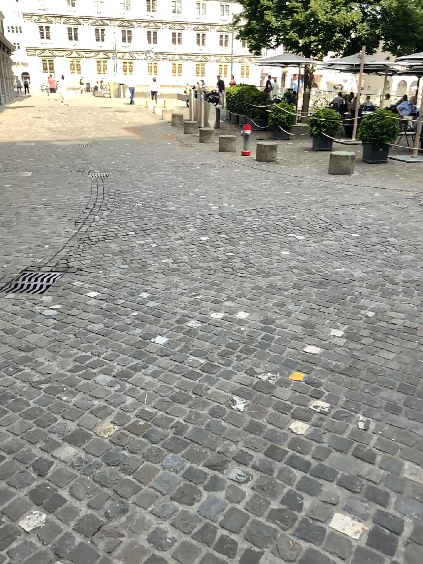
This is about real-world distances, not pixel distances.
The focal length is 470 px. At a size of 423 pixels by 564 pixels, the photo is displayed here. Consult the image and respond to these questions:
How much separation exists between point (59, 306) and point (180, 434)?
6.01 feet

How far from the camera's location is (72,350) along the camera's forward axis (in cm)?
295

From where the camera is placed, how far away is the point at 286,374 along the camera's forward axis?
266 centimetres

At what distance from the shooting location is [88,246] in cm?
500

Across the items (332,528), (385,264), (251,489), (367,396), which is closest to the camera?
(332,528)

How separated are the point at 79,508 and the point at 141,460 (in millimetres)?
328

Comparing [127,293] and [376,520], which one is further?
[127,293]

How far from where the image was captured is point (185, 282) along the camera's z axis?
13.3 ft

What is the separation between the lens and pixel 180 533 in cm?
168

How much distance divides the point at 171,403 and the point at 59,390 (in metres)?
0.62

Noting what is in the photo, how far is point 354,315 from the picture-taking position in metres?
3.39

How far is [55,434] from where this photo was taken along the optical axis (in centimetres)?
218

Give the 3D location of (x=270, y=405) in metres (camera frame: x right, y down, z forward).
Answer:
(0.31, 0.66, 2.40)

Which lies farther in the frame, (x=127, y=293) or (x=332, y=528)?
(x=127, y=293)

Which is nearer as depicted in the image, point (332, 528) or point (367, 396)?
point (332, 528)

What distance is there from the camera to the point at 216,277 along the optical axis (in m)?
4.13

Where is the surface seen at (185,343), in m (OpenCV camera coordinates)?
(-0.17, 0.44, 3.03)

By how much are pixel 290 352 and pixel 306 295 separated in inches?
36.7

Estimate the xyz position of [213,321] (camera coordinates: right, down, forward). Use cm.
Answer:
(2, 33, 332)

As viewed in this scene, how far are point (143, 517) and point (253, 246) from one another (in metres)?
3.51

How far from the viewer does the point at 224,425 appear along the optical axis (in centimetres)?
226

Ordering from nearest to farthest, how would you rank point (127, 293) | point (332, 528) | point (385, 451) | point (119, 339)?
1. point (332, 528)
2. point (385, 451)
3. point (119, 339)
4. point (127, 293)

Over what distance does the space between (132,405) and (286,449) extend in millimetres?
812
